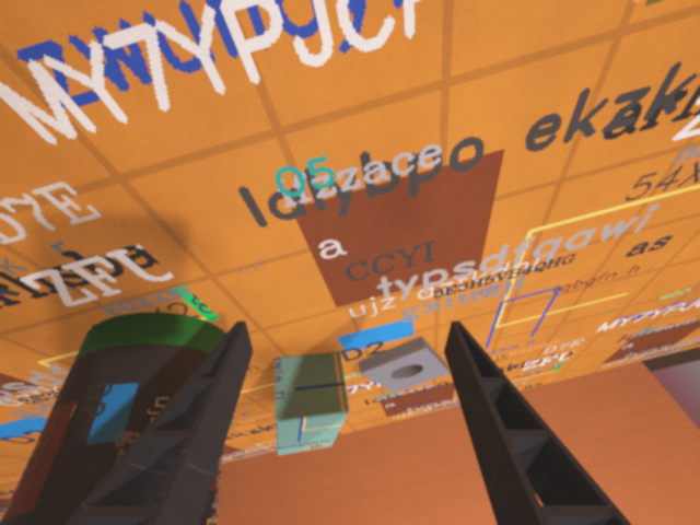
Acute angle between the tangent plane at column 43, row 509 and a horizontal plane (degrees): 90
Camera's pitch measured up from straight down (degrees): 49
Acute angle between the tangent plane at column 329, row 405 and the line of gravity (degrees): 0
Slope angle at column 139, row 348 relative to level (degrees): 89
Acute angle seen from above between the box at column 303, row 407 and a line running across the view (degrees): 81
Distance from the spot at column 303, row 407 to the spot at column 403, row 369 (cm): 9
